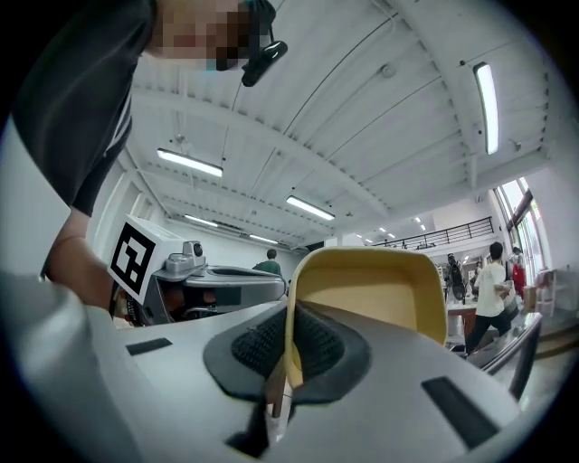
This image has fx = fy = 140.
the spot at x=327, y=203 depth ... 324.4 cm
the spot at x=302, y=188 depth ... 286.8 cm
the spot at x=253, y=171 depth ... 255.3 cm
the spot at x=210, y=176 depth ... 281.1 cm
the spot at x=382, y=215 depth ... 312.5 cm
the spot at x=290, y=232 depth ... 552.9 cm
